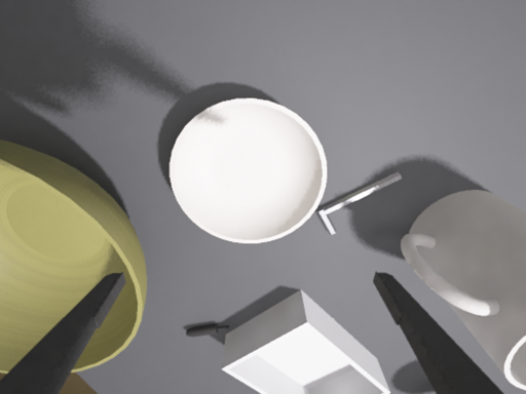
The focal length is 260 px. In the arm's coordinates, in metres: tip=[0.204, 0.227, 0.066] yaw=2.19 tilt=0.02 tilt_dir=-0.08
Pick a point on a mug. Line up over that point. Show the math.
Mug: at (479, 266)
Going straight down, the gripper lands at: (254, 162)
Gap right in the picture ≈ 0.150 m
Gap up in the picture ≈ -0.046 m
Picture right, in the arm's axes = (cos(yaw), sin(yaw)) = (cos(2.19), sin(2.19)) = (-0.580, 0.814)
Picture up, in the arm's axes = (-sin(yaw), cos(yaw)) = (-0.814, -0.580)
Move = gap right × picture right + gap up × picture up = 0.150 × (-0.580, 0.814) + (-0.046) × (-0.814, -0.580) = (-0.050, 0.149) m
Goal = tip + move = (0.204, 0.227) + (-0.050, 0.149) = (0.154, 0.376) m
Distance to move = √((-0.050)² + 0.149²) = 0.157 m
Lined up before moving (within 0.02 m)? 0.157 ≥ 0.02, so no
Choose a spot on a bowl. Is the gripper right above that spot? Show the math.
Bowl: at (248, 170)
Going straight down, the gripper lands at: (254, 162)
Gap right in the picture ≈ -0.005 m
Gap up in the picture ≈ -0.007 m
Picture right, in the arm's axes = (cos(yaw), sin(yaw)) = (cos(2.19), sin(2.19)) = (-0.580, 0.814)
Picture up, in the arm's axes = (-sin(yaw), cos(yaw)) = (-0.814, -0.580)
Move = gap right × picture right + gap up × picture up = -0.005 × (-0.580, 0.814) + (-0.007) × (-0.814, -0.580) = (0.009, 0.000) m
Goal = tip + move = (0.204, 0.227) + (0.009, 0.000) = (0.213, 0.227) m
Distance to move = √(0.009² + 0.000²) = 0.009 m
Lined up (within 0.02 m)? 0.009 < 0.02, so yes
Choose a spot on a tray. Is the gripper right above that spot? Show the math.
Tray: at (300, 353)
Going straight down, the gripper lands at: (254, 162)
Gap right in the picture ≈ 0.060 m
Gap up in the picture ≈ -0.247 m
Picture right, in the arm's axes = (cos(yaw), sin(yaw)) = (cos(2.19), sin(2.19)) = (-0.580, 0.814)
Picture up, in the arm's axes = (-sin(yaw), cos(yaw)) = (-0.814, -0.580)
Move = gap right × picture right + gap up × picture up = 0.060 × (-0.580, 0.814) + (-0.247) × (-0.814, -0.580) = (0.166, 0.192) m
Goal = tip + move = (0.204, 0.227) + (0.166, 0.192) = (0.370, 0.419) m
Distance to move = √(0.166² + 0.192²) = 0.254 m
Lined up (within 0.02 m)? 0.254 ≥ 0.02, so no
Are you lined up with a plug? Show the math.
Plug: at (204, 329)
Going straight down, the gripper lands at: (254, 162)
Gap right in the picture ≈ -0.052 m
Gap up in the picture ≈ -0.195 m
Picture right, in the arm's axes = (cos(yaw), sin(yaw)) = (cos(2.19), sin(2.19)) = (-0.580, 0.814)
Picture up, in the arm's axes = (-sin(yaw), cos(yaw)) = (-0.814, -0.580)
Move = gap right × picture right + gap up × picture up = -0.052 × (-0.580, 0.814) + (-0.195) × (-0.814, -0.580) = (0.189, 0.071) m
Goal = tip + move = (0.204, 0.227) + (0.189, 0.071) = (0.393, 0.298) m
Distance to move = √(0.189² + 0.071²) = 0.202 m
Lined up (within 0.02 m)? 0.202 ≥ 0.02, so no
